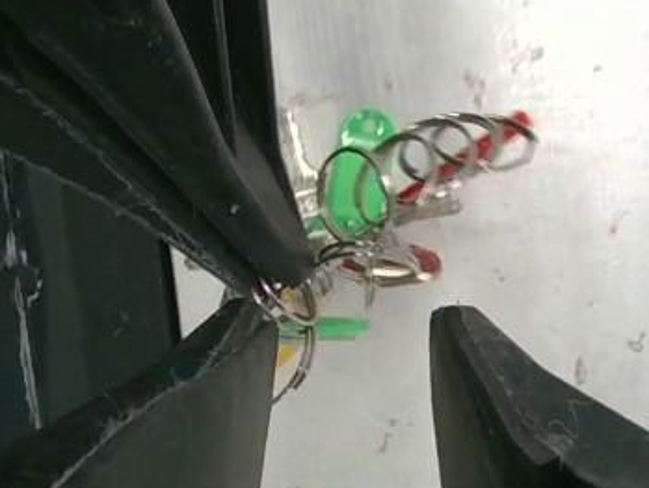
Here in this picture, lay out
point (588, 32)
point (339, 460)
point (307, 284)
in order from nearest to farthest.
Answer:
1. point (307, 284)
2. point (588, 32)
3. point (339, 460)

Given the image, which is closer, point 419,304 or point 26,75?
point 26,75

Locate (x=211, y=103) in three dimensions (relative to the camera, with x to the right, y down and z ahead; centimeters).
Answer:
(-2.0, -2.6, 14.8)

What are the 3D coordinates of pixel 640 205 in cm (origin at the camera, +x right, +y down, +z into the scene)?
(11.9, -1.4, 29.8)

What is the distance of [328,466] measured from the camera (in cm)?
33.0

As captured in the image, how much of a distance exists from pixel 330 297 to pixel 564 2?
0.471 feet

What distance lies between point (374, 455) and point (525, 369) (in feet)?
0.763

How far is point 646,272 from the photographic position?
0.300 metres

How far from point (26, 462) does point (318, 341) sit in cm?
25.3

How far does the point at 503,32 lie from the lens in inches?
11.78

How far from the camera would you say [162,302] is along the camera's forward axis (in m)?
0.334

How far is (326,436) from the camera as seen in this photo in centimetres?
32.9

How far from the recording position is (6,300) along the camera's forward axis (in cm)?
34.5

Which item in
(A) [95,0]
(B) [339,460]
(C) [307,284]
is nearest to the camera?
(A) [95,0]

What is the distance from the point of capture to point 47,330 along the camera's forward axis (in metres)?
0.343

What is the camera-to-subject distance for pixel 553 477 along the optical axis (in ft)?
0.221

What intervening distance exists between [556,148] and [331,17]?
0.099 meters

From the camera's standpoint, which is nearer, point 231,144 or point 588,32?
point 231,144

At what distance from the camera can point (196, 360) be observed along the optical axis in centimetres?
11.0

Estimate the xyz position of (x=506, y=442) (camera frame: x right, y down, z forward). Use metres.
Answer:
(0.018, 0.020, 0.081)

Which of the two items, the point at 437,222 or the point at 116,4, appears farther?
the point at 437,222

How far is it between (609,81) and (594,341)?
0.325ft

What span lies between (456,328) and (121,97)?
63 millimetres
